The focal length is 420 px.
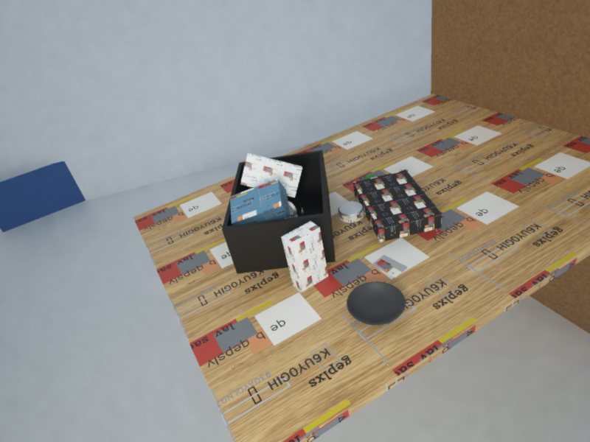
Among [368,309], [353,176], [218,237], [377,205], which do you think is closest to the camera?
[368,309]

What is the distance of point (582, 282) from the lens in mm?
1843

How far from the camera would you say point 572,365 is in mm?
1817

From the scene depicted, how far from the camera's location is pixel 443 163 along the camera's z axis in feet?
5.24

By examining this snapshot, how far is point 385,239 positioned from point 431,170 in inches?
17.31

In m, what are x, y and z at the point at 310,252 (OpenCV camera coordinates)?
(0.040, 0.083, 1.126)

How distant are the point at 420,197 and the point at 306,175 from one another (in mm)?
408

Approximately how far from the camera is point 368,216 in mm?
1371

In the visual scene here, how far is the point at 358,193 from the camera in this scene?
1.45 metres

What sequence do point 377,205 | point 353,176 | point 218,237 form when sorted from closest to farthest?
point 377,205 → point 218,237 → point 353,176

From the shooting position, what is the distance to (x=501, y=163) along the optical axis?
5.009 feet

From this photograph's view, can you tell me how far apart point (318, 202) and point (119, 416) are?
142.4cm

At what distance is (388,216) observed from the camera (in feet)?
4.24

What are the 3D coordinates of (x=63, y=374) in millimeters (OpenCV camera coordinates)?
(-1239, 821, 2266)

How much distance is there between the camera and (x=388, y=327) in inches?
40.44

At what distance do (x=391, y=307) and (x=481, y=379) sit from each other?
1060 millimetres

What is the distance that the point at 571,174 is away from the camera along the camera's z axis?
1.40 metres

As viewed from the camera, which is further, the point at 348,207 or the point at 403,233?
the point at 348,207

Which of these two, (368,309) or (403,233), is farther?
(403,233)

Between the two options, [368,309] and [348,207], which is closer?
[368,309]

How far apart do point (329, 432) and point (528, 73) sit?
1654 mm

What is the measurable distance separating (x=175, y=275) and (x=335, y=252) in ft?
1.65

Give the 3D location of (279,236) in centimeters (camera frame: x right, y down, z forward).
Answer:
(-4.3, 4.3, 120.0)
